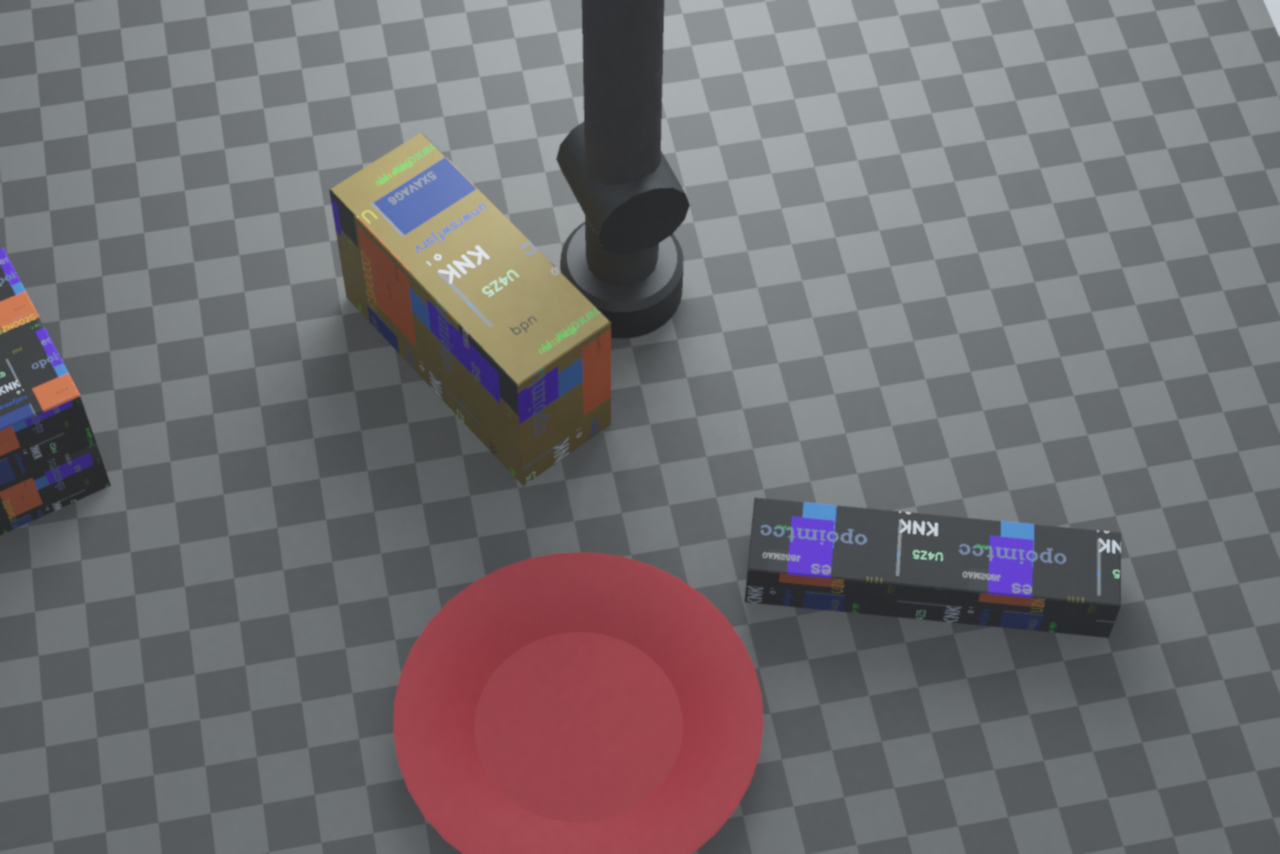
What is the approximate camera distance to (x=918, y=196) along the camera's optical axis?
1.466 metres

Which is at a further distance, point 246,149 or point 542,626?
point 246,149

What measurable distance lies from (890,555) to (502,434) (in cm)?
22.1

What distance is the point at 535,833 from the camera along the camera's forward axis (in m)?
1.240

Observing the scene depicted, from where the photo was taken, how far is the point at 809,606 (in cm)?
131.6

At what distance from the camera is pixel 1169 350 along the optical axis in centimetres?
141.0

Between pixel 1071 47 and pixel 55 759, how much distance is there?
29.58 inches

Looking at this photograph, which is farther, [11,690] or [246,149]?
[246,149]

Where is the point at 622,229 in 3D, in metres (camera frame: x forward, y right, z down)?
(1.321, -0.009, -0.107)

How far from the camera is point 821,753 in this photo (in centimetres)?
127.5

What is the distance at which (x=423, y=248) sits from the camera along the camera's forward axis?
131.4 centimetres

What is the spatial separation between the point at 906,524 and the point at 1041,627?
9.2 cm

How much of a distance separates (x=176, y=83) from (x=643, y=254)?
0.340 metres

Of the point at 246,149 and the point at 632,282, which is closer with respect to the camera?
the point at 632,282

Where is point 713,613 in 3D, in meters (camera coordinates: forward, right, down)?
(1.298, 0.039, 0.099)

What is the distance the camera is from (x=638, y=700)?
1285 mm

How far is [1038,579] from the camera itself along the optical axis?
1.287 meters
